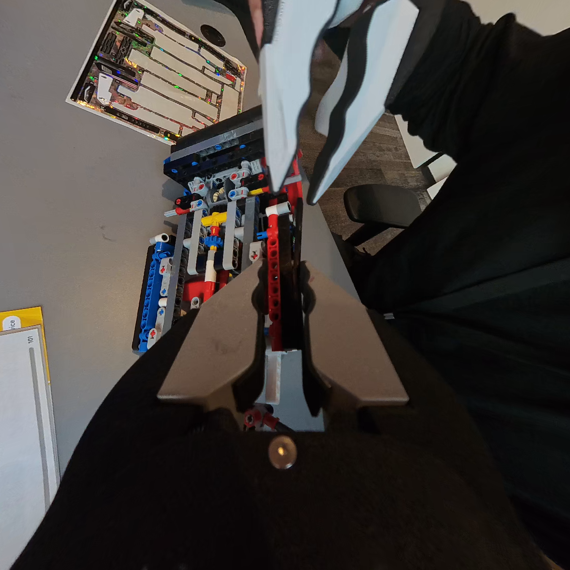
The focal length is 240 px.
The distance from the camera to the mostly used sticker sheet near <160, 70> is 28.2 centimeters.
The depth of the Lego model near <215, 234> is 18.3 centimeters.
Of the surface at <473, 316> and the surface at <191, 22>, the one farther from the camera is the surface at <191, 22>.
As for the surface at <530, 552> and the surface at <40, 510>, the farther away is the surface at <40, 510>.
